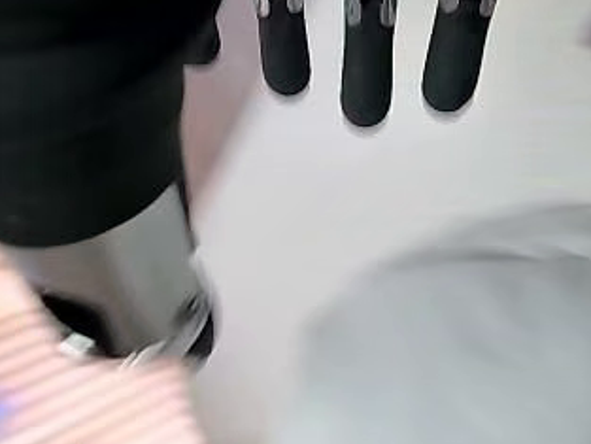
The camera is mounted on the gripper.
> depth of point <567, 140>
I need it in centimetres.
That's 33.8 centimetres.
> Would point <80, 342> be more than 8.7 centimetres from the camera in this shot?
Yes.
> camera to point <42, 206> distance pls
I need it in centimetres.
Its depth is about 12.0 centimetres.
